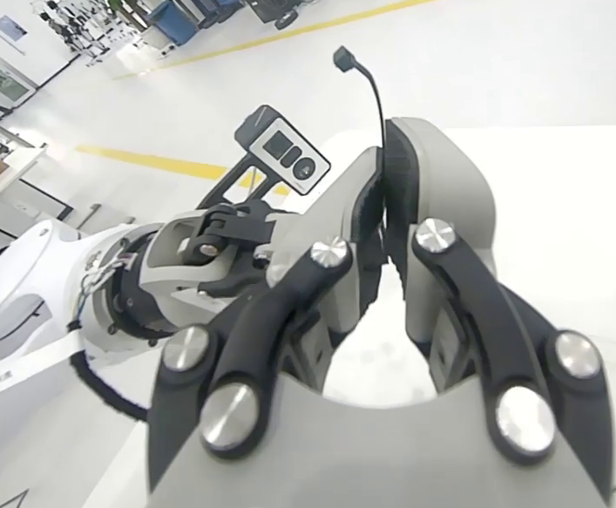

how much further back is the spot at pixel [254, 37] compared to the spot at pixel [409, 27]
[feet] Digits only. 5.2
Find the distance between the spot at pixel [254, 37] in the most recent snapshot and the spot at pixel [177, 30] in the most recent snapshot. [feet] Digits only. 6.3
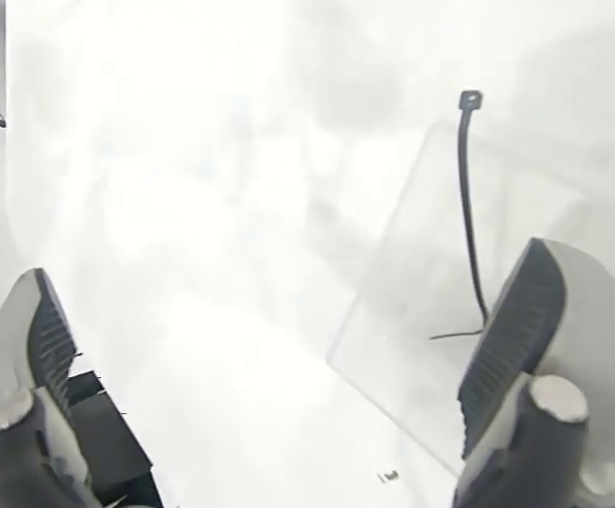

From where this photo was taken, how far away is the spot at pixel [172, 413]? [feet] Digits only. 1.1
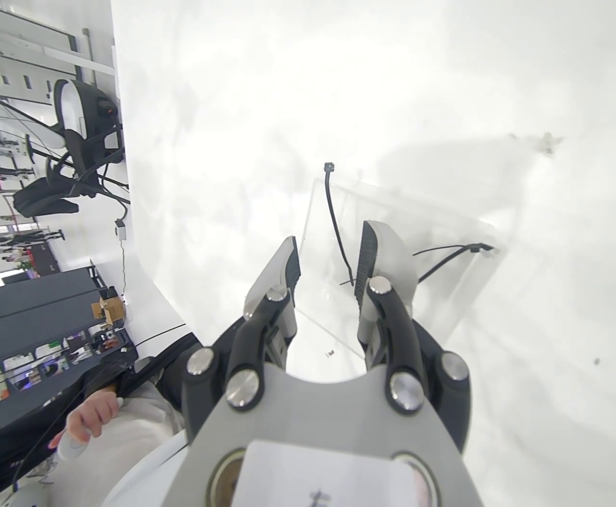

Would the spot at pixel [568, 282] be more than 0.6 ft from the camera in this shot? no
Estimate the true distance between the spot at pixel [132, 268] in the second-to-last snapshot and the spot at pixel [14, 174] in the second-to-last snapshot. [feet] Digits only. 0.8
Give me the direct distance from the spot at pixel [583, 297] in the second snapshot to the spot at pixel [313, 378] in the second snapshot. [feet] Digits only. 0.5
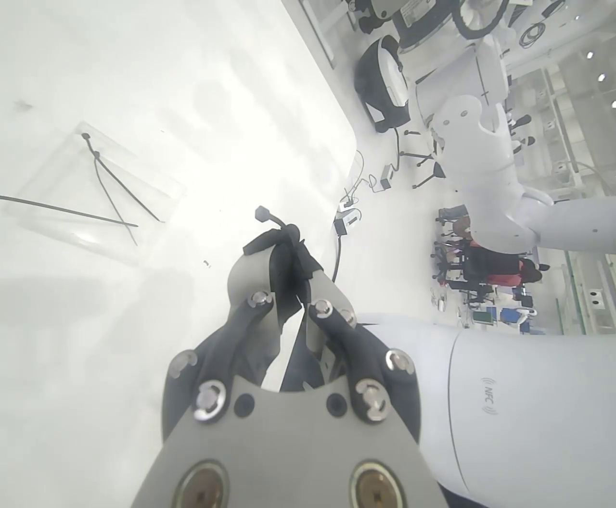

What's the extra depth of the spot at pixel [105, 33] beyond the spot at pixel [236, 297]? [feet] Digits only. 0.4
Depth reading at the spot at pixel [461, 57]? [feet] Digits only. 0.8
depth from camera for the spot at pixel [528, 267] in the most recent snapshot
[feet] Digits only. 9.6
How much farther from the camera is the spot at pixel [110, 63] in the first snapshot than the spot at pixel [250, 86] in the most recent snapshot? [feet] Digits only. 18.2
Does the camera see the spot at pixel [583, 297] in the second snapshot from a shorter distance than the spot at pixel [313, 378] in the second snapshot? yes
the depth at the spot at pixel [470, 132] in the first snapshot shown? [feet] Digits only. 1.5
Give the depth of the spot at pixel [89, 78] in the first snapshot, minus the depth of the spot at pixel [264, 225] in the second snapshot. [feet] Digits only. 18.9
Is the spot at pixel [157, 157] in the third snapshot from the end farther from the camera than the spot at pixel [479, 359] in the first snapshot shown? yes
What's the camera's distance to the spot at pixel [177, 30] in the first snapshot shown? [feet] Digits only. 16.1
